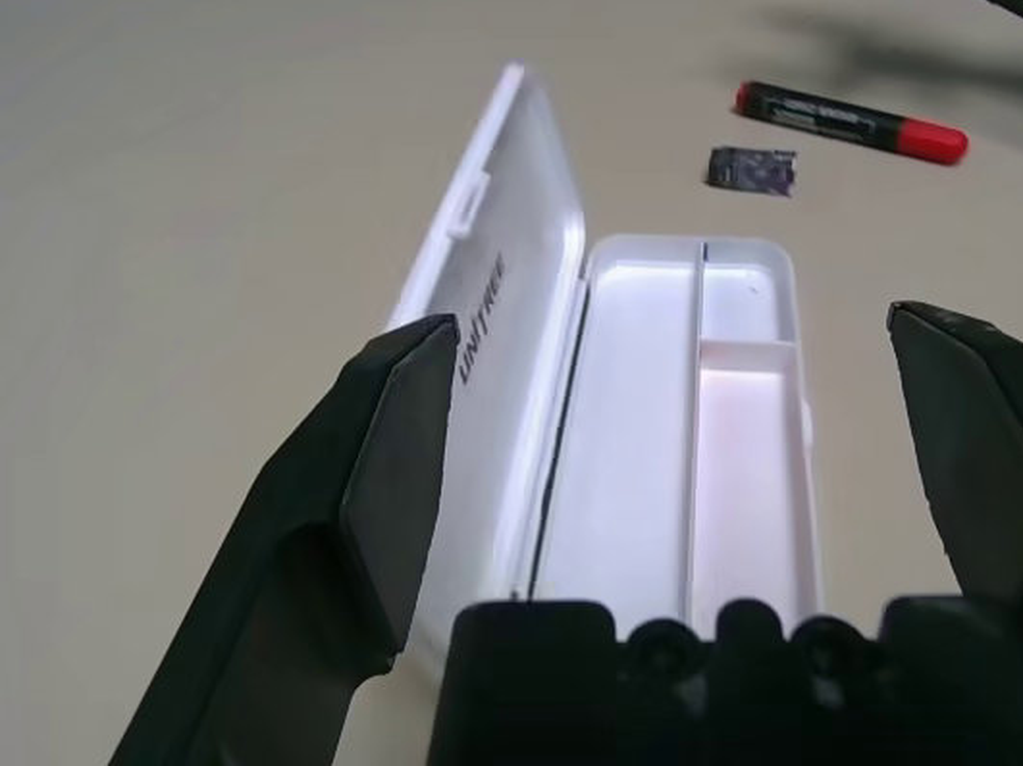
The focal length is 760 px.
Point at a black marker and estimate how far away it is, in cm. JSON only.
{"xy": [806, 112], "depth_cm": 40.4}
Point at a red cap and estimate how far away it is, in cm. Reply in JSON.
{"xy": [931, 141], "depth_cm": 38.0}
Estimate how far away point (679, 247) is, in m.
0.325
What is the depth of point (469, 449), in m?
0.216
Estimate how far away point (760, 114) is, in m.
0.417
